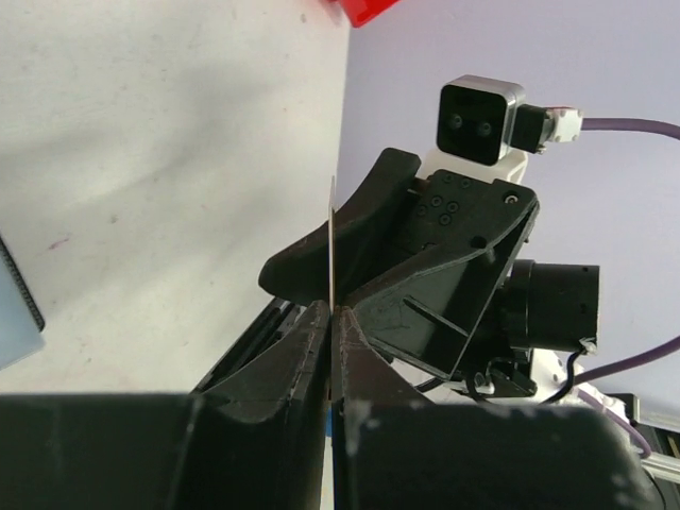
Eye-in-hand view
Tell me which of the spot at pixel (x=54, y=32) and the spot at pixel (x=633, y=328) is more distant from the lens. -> The spot at pixel (x=633, y=328).
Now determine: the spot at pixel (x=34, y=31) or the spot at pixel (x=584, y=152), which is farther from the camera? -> The spot at pixel (x=584, y=152).
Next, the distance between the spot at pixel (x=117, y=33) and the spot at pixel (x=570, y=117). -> 25.5 cm.
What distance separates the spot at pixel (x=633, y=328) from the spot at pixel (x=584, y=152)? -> 30.3 cm.
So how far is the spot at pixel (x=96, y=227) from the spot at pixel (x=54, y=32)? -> 10.3 cm.
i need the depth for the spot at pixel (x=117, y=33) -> 25.5 cm.
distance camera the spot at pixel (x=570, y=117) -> 25.4 cm.
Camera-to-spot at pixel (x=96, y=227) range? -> 26.9 cm.
